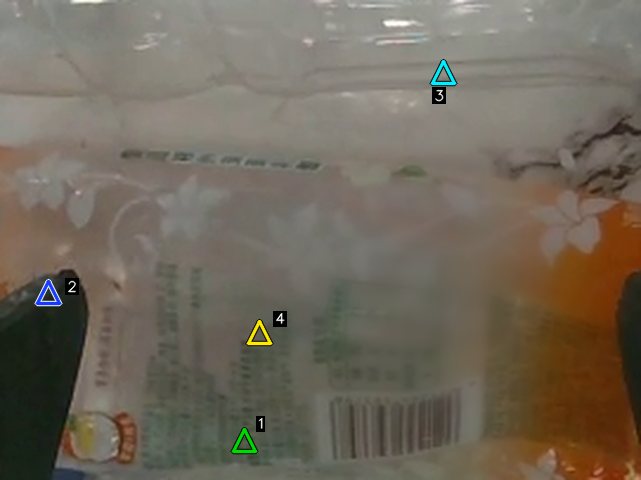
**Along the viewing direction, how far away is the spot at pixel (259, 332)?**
18.0 cm.

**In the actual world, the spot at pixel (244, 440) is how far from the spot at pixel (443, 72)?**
8.4 cm.

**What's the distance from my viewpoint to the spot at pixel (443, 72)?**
15.6 cm.

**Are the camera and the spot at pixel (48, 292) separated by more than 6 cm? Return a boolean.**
True

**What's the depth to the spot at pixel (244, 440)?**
18.8 cm.

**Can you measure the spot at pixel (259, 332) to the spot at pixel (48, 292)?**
5.0 cm.

